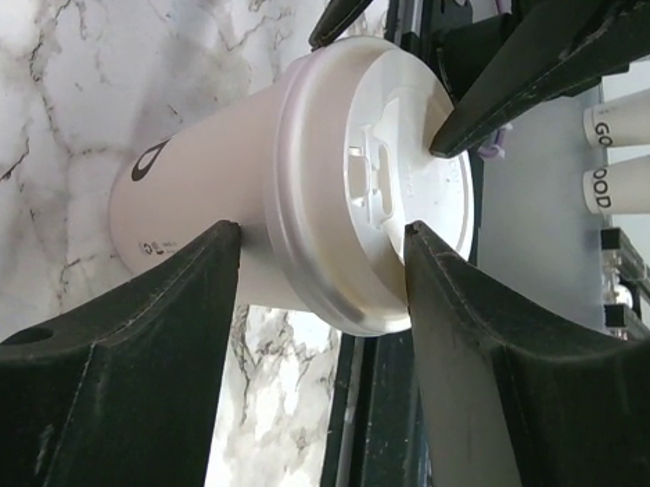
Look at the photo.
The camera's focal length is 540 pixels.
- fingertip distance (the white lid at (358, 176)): 22 mm
